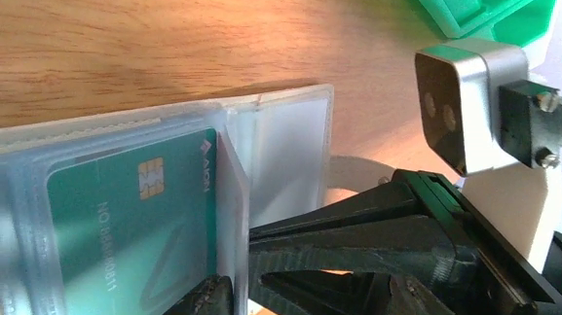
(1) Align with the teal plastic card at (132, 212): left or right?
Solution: left
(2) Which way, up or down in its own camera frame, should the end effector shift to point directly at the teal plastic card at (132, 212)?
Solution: up
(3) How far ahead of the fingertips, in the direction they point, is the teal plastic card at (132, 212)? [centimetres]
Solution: 2.1 centimeters
